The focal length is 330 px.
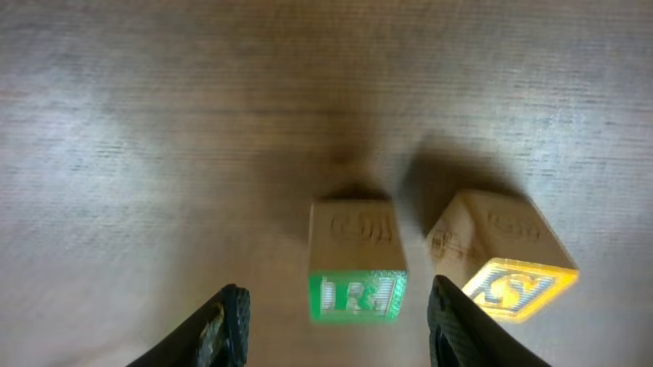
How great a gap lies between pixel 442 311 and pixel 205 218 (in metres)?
0.090

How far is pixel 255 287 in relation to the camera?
0.157 metres

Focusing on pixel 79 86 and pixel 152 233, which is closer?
pixel 79 86

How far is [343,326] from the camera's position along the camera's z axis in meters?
0.181

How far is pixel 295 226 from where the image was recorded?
0.425 ft

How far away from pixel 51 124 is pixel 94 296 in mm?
103

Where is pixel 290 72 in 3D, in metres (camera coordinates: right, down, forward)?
(-0.010, -0.031, 0.090)

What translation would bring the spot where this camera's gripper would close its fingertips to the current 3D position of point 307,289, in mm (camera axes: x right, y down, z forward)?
(-8, 16, 63)

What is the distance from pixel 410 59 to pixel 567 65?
0.042 m

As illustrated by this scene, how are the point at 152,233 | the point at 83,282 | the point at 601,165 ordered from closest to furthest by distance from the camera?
the point at 601,165 < the point at 152,233 < the point at 83,282

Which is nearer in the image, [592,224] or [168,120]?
[168,120]

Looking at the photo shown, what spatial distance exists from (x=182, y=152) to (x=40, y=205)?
0.219 feet

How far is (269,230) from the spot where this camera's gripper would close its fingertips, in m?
0.045

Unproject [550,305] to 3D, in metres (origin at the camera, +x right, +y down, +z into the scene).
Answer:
(0.112, 0.060, 0.164)

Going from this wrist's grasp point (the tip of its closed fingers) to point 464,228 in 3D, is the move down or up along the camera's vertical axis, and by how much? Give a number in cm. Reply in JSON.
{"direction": "up", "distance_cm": 1.9}

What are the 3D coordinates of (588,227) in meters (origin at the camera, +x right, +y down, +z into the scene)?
(0.102, 0.017, 0.128)

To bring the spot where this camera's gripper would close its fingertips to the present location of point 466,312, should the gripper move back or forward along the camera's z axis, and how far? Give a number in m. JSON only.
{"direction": "back", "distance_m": 0.020}

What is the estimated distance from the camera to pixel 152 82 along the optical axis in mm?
93

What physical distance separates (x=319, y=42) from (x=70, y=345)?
237 millimetres

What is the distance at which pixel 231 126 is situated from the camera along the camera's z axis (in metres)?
0.101

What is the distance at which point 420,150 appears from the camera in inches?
4.17

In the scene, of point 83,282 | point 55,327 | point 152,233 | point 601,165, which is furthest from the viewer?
point 55,327

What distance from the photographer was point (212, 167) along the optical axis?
0.112 m

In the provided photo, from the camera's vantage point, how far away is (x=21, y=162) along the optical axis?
0.112m

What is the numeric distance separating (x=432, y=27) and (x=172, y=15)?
2.55 inches

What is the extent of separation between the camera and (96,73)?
0.092 meters
